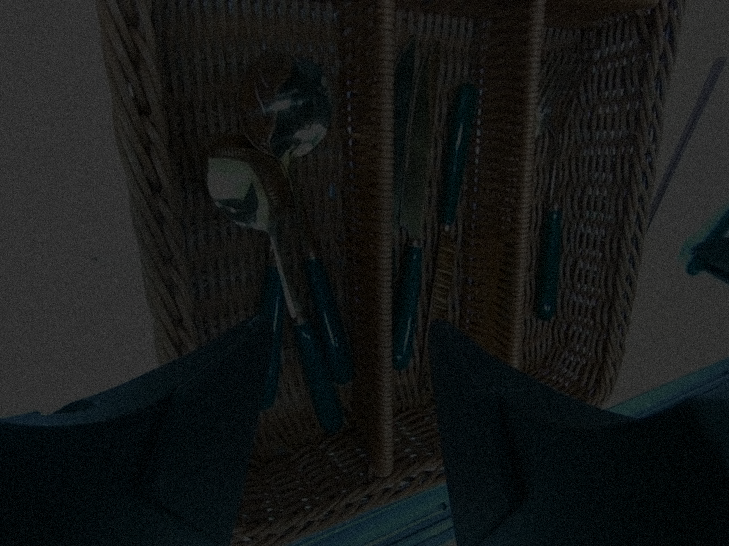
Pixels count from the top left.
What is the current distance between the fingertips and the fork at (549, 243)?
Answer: 22.0 centimetres
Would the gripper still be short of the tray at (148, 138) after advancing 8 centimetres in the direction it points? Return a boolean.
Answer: False
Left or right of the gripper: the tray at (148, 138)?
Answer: Left
